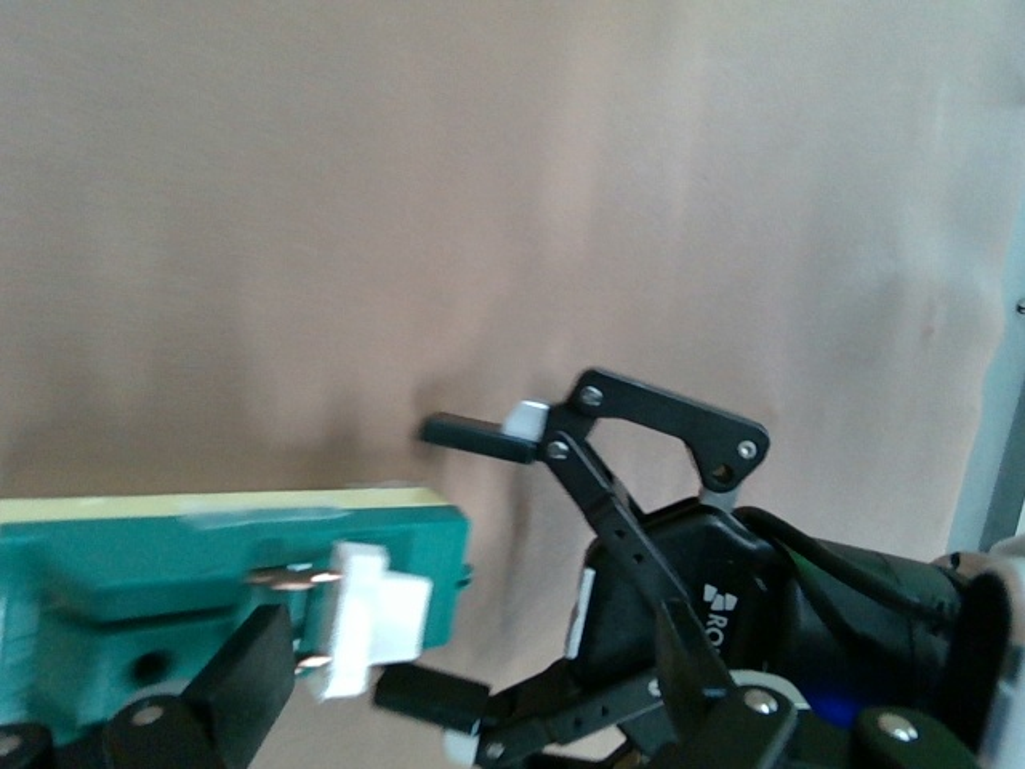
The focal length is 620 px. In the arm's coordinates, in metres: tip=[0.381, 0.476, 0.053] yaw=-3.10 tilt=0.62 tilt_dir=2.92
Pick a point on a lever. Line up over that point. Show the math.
Lever: at (372, 622)
Where the gripper would land: (424, 564)
Gap right in the image ≈ -0.022 m
Gap up in the image ≈ -0.003 m
Image right, in the arm's axes = (cos(yaw), sin(yaw)) = (cos(-3.10), sin(-3.10)) = (-0.999, -0.042)
Image up, in the arm's axes = (-sin(yaw), cos(yaw)) = (0.042, -0.999)
Move = gap right · image right + gap up · image up = -0.022 · (-0.999, -0.042) + (-0.003) · (0.042, -0.999) = (0.022, 0.004) m
New position = tip + move = (0.381, 0.476) + (0.022, 0.004) = (0.403, 0.480) m
Length of the move = √(0.022² + 0.004²) = 0.022 m
Lined up before moving (within 0.02 m)? 0.022 ≥ 0.02, so no
